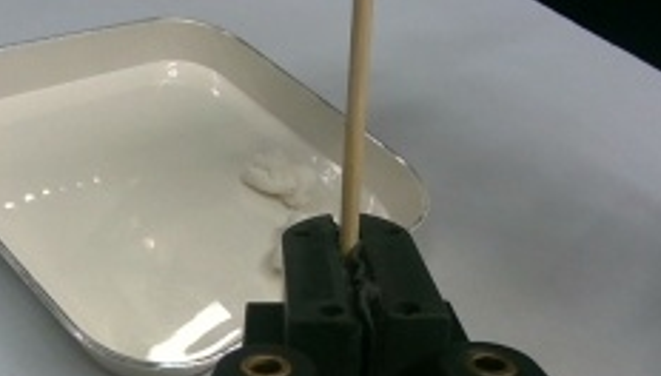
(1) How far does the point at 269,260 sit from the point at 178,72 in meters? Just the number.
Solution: 0.116
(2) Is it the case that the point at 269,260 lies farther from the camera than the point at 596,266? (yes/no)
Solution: No.
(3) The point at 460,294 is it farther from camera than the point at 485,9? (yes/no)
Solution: No.
